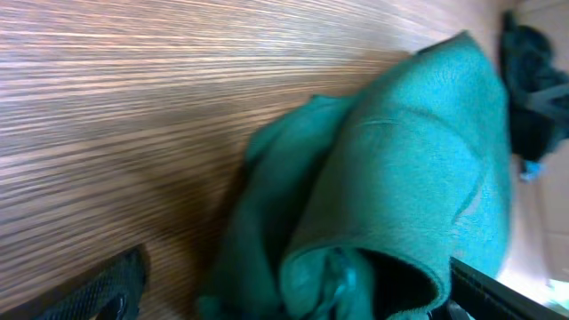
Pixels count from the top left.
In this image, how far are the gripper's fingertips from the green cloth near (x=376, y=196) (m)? 0.038
